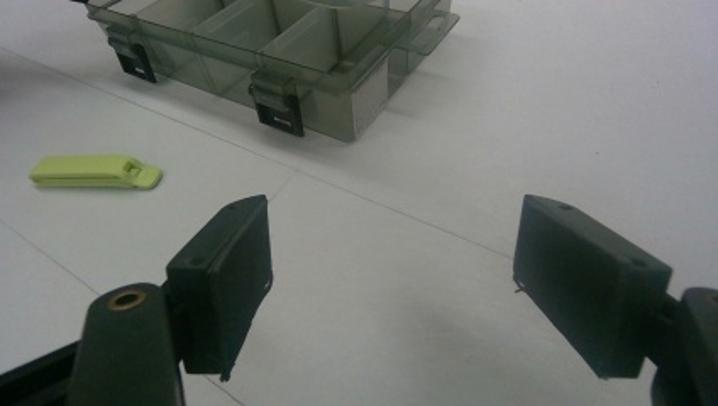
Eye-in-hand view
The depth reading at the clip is 18 cm.
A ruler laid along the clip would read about 6 cm.
